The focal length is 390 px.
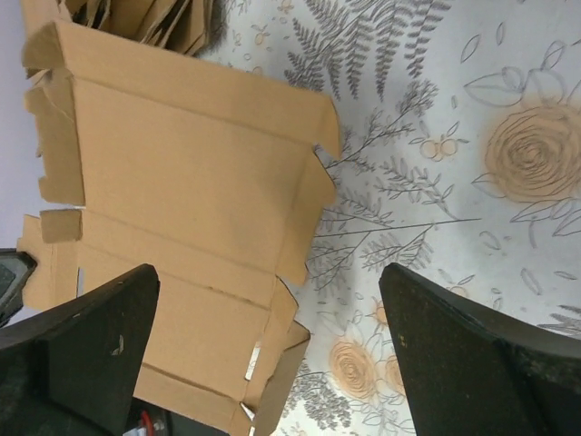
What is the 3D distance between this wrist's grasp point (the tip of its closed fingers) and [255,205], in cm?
5.6

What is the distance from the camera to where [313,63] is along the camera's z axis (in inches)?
10.06

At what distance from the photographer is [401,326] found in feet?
0.42

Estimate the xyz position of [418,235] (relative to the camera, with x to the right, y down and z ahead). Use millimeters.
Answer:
(70, 10, 219)

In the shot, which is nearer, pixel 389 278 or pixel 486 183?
pixel 389 278

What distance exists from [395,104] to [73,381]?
0.20m

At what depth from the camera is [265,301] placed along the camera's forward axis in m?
0.23

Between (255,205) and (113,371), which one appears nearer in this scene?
(113,371)

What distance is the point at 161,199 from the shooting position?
0.21 metres

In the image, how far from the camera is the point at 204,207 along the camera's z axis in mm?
205

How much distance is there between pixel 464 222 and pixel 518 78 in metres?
0.07

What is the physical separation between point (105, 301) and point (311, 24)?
0.22 metres

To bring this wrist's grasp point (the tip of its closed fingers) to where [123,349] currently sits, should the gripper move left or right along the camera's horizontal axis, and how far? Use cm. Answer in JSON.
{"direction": "left", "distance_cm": 4.1}

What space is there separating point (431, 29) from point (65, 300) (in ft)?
0.92

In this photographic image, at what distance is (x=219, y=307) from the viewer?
234mm

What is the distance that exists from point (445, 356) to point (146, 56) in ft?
0.52

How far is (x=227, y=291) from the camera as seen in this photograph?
0.752 feet

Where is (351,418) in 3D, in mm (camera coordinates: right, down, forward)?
(42, 140, 273)

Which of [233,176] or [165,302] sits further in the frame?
[165,302]

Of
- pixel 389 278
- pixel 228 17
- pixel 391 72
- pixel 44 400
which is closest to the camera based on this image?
pixel 44 400

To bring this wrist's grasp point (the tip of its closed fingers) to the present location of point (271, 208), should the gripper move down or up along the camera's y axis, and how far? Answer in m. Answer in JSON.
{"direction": "up", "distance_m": 0.025}

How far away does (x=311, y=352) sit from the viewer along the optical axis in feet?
0.97

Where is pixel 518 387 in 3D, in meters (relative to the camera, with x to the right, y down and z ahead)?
(0.039, 0.029, 0.068)

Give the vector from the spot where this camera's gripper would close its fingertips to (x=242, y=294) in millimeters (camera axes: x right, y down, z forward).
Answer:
(-20, 25, 79)

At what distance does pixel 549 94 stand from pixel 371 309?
0.15 m

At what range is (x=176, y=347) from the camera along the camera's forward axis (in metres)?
0.25

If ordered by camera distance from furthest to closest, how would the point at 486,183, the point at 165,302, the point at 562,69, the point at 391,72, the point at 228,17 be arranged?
the point at 228,17 → the point at 165,302 → the point at 391,72 → the point at 486,183 → the point at 562,69
